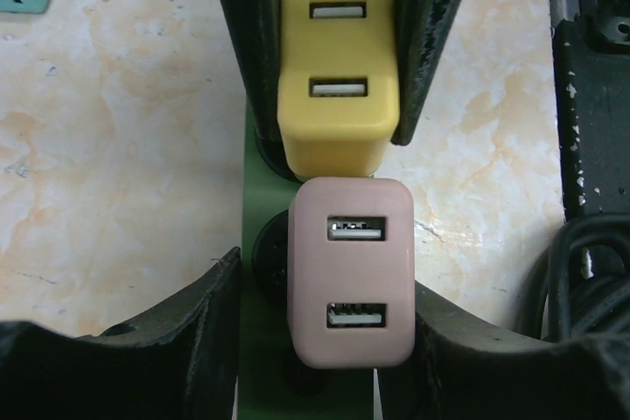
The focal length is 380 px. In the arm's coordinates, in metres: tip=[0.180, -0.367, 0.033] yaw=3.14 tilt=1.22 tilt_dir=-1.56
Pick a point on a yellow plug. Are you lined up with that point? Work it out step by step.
Yellow plug: at (339, 94)
Spot straight below the gripper: (308, 259)
Error right in the image ≈ 0.009 m
Error up in the image ≈ 0.017 m
Image right, in the arm's axes = (cos(yaw), sin(yaw)) = (cos(3.14), sin(3.14)) = (-1.000, 0.002)
Image up, in the arm's axes = (-sin(yaw), cos(yaw)) = (-0.002, -1.000)
Move = error right × image right + error up × image up = 0.009 × (-1.000, 0.002) + 0.017 × (-0.002, -1.000) = (-0.009, -0.017) m
Target = tip + move = (0.180, -0.367) + (-0.009, -0.017) = (0.171, -0.384) m
Distance to move = √((-0.009)² + (-0.017)²) = 0.019 m
Lined up (within 0.02 m)? 0.019 < 0.02, so yes
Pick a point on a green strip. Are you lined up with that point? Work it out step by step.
Green strip: at (269, 402)
Spot straight below the gripper: (308, 259)
Error right in the image ≈ -0.011 m
Error up in the image ≈ -0.050 m
Image right, in the arm's axes = (cos(yaw), sin(yaw)) = (cos(3.14), sin(3.14)) = (-1.000, 0.002)
Image up, in the arm's axes = (-sin(yaw), cos(yaw)) = (-0.002, -1.000)
Move = error right × image right + error up × image up = -0.011 × (-1.000, 0.002) + (-0.050) × (-0.002, -1.000) = (0.011, 0.050) m
Target = tip + move = (0.180, -0.367) + (0.011, 0.050) = (0.191, -0.317) m
Distance to move = √(0.011² + 0.050²) = 0.051 m
Lined up (within 0.02 m)? 0.051 ≥ 0.02, so no
